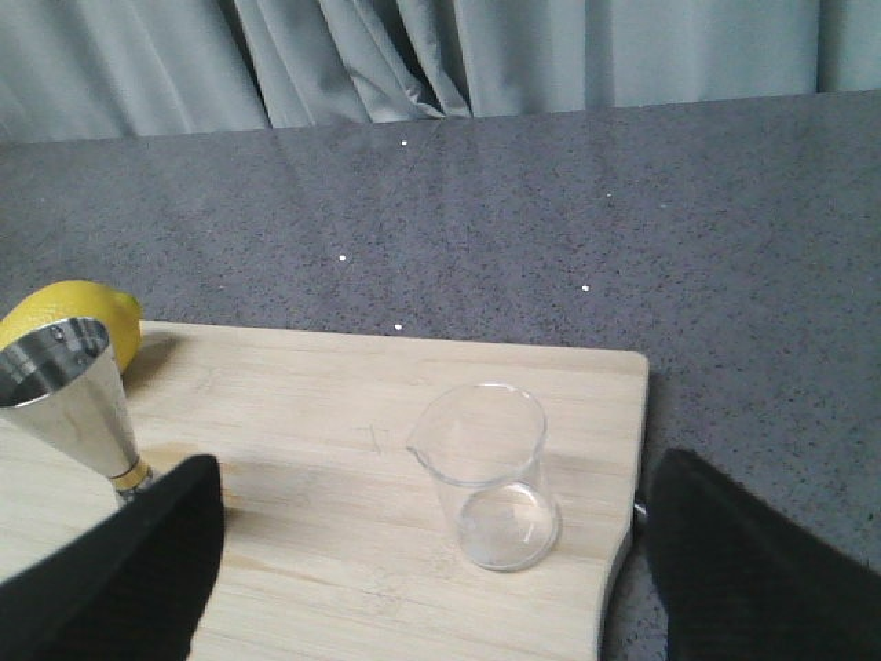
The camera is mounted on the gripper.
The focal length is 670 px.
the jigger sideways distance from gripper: left by 13 centimetres
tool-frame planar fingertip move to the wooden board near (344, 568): left by 4 centimetres, down by 13 centimetres
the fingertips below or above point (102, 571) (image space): above
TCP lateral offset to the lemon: left by 21 centimetres
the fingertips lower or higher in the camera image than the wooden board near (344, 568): higher
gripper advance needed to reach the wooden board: 14 centimetres
